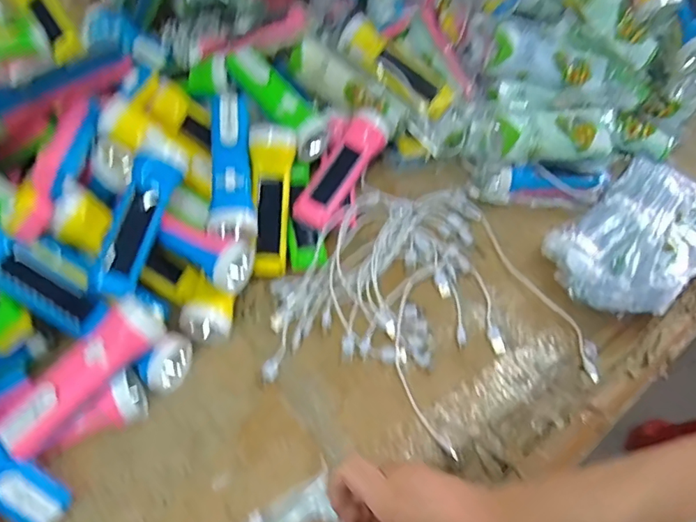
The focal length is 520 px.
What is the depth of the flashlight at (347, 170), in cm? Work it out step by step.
Endpoints: (378, 114), (305, 226)
True size ~ 16.1 cm
Size in pixels = sqrt((378 - 305)**2 + (226 - 114)**2) = 134 px
Distance from the camera = focal length * true size / size in pixels = 520 * 16.1 / 134 = 62.5 cm
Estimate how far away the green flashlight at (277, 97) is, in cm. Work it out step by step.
Endpoints: (235, 50), (322, 153)
True size ~ 16.7 cm
Size in pixels = sqrt((322 - 235)**2 + (153 - 50)**2) = 135 px
Distance from the camera = focal length * true size / size in pixels = 520 * 16.7 / 135 = 64.3 cm
